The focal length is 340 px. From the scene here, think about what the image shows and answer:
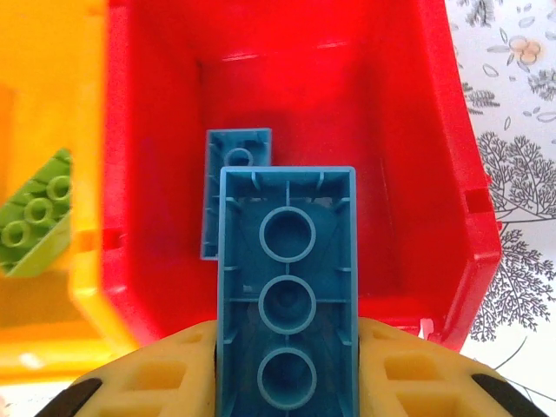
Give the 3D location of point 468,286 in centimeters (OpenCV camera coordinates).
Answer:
(5.9, 2.5, 10.6)

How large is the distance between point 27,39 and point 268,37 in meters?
0.121

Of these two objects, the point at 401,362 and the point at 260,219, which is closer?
the point at 401,362

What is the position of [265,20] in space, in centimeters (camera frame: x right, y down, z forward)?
(-0.8, -9.6, 17.3)

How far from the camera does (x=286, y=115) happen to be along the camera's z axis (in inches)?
7.50

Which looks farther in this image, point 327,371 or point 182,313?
point 182,313

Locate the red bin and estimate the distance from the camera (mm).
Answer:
(452, 174), 104 mm

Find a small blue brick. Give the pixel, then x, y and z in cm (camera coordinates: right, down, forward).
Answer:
(236, 191), at (-1.2, -0.5, 9.2)

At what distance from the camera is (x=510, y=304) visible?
164 mm

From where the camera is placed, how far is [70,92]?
0.670 ft

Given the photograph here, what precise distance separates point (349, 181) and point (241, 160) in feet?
0.285

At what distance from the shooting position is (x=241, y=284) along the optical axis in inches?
3.46

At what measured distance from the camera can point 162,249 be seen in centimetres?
12.6

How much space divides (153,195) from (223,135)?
52mm

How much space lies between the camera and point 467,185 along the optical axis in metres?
0.101

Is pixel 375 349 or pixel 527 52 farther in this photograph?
pixel 527 52

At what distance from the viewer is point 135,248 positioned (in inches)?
4.32

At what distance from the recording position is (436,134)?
112 millimetres

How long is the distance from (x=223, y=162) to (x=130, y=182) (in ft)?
0.187
